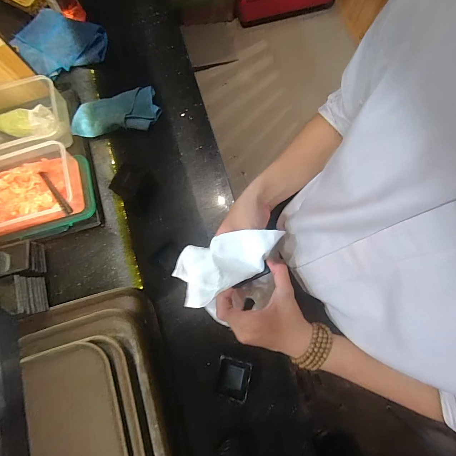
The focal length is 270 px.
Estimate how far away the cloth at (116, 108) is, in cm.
69.3
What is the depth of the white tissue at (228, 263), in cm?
39.3
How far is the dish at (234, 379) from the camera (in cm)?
53.6
